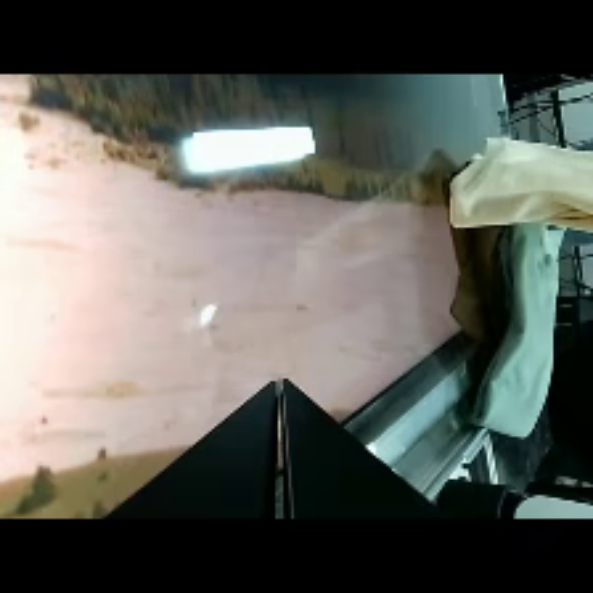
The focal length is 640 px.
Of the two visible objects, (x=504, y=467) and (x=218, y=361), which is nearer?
(x=218, y=361)

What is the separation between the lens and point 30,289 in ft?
1.150

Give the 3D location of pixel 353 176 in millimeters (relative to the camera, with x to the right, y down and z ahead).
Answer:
(77, -130, 631)

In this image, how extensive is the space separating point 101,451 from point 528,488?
849mm

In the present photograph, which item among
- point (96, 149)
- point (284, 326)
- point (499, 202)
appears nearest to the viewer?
point (96, 149)

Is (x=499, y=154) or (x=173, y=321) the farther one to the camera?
(x=499, y=154)

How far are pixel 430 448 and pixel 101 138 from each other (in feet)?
1.768

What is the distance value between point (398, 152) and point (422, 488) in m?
0.379

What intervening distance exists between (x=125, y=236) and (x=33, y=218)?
0.216 ft

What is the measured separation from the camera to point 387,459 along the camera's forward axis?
669mm

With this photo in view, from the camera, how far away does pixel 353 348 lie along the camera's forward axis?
0.630 meters

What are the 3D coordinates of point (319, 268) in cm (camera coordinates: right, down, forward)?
(3.9, -3.5, 58.1)

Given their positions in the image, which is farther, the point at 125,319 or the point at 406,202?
the point at 406,202

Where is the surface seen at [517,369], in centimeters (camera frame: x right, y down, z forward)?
(32.4, 8.4, 85.4)

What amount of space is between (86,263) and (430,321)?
0.496 m

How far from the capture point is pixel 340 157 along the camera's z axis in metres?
0.611

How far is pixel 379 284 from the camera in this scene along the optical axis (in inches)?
26.53

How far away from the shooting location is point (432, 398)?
77.1 cm

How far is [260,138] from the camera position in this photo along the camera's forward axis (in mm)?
512

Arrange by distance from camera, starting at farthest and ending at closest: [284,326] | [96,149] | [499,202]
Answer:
[499,202] → [284,326] → [96,149]

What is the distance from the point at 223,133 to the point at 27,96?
0.161 metres

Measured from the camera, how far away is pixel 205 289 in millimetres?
460

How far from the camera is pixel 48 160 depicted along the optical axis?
1.161ft
